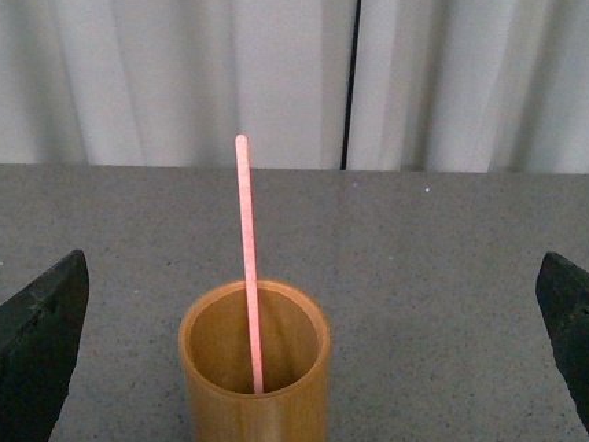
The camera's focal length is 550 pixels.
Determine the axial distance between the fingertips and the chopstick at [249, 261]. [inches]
6.2 in

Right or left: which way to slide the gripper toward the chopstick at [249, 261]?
left

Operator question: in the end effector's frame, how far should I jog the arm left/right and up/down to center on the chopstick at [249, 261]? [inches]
left 0.5 in, down 5.6 in

